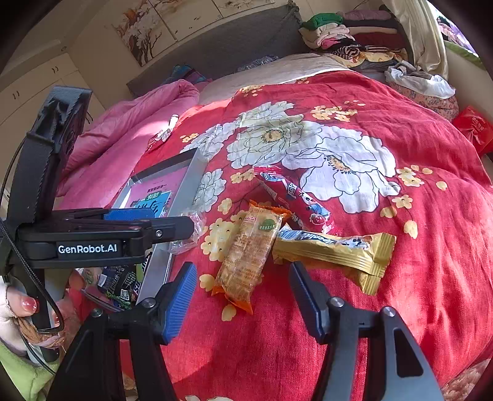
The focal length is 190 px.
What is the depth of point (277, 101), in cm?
41.5
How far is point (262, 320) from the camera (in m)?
0.139
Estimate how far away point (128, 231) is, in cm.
8.9
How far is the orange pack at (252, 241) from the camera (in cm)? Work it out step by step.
True size ~ 9.5 cm
Edges: (229, 301), (266, 206)
Apparent size = sqrt((266 - 229)**2 + (301 - 206)**2) = 102 px
Depth = focal length * true size / apparent size = 190 * 9.5 / 102 = 17.7 cm
